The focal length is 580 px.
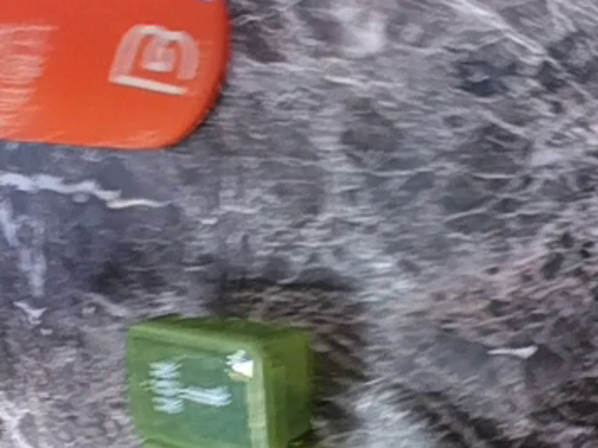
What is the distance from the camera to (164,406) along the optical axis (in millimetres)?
123

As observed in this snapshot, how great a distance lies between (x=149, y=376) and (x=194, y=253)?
0.120ft

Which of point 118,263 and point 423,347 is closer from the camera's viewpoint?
point 423,347

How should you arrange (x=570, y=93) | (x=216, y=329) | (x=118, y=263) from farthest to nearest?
(x=118, y=263) > (x=216, y=329) > (x=570, y=93)

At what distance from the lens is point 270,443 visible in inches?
4.41

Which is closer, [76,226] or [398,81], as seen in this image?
[398,81]

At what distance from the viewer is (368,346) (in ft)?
0.405

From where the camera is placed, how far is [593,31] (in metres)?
0.095

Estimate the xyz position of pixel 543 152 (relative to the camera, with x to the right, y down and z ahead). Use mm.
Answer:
(46, -13, 102)

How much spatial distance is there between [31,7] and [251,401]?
0.085 m

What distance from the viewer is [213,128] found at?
0.473 ft

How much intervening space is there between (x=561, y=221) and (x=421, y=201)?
0.095ft

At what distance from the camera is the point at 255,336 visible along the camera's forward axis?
11.7 centimetres

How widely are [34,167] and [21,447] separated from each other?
11.5cm

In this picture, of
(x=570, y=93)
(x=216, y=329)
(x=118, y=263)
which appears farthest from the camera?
(x=118, y=263)

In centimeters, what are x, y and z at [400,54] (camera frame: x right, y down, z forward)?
(2.1, -3.6, 11.7)

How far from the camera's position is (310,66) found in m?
0.128

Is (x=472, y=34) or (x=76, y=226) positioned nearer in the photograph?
(x=472, y=34)

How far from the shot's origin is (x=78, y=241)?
17.6cm

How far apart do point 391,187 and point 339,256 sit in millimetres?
19

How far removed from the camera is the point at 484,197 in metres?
0.109

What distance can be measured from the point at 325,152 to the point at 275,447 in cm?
6.4

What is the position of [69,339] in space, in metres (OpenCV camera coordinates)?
(-0.077, 0.039, 0.182)
